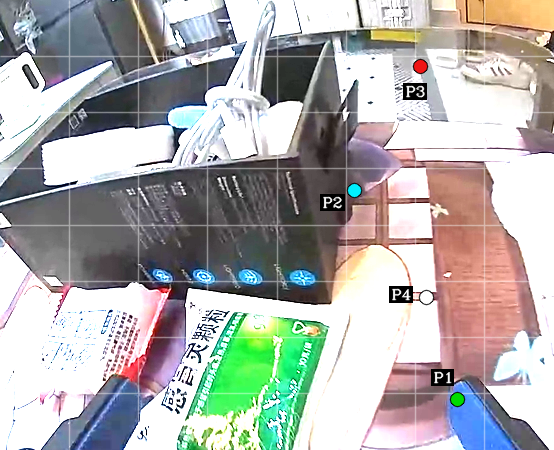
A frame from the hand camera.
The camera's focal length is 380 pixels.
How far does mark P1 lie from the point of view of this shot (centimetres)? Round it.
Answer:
9 cm
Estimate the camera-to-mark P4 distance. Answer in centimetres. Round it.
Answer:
15 cm
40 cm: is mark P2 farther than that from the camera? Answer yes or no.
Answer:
no
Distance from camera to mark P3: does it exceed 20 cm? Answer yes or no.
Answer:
yes
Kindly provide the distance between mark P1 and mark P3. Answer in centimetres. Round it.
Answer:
35 cm
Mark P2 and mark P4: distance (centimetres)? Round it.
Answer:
8 cm
